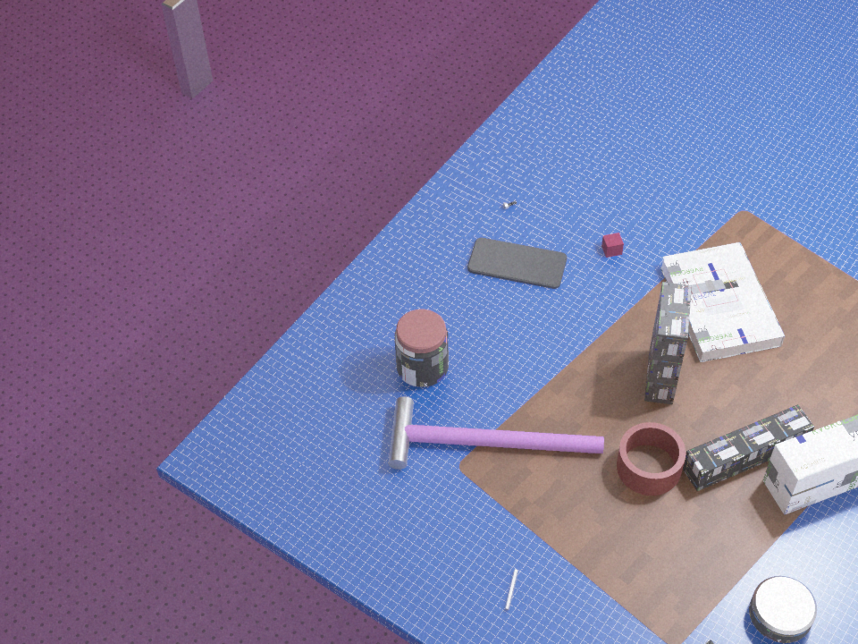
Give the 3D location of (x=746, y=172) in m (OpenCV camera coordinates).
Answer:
(0.546, -0.257, 2.283)

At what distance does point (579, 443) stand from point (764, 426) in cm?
26.7

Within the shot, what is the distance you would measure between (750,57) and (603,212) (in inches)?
18.93

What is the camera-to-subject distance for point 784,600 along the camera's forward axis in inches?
69.65

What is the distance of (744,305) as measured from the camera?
2075 mm

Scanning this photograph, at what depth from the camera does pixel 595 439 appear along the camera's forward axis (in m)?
1.94

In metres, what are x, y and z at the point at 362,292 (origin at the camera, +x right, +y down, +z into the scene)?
(-0.107, -0.047, 2.141)

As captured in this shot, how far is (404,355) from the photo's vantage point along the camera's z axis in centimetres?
197.1

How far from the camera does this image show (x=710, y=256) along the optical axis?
2.14m

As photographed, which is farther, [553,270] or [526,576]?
[553,270]

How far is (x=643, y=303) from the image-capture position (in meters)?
2.12

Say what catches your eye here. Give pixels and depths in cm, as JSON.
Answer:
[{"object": "book", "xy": [724, 302], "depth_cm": 207.9}, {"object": "hammer", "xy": [477, 437], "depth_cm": 194.4}]

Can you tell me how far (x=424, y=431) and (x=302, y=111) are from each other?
194.1cm

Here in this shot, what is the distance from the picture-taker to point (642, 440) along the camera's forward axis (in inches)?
76.62

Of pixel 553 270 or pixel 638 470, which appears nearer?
pixel 638 470

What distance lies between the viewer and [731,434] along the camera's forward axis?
6.257 ft

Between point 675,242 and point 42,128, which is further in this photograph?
point 42,128

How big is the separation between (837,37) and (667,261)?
67.9 cm
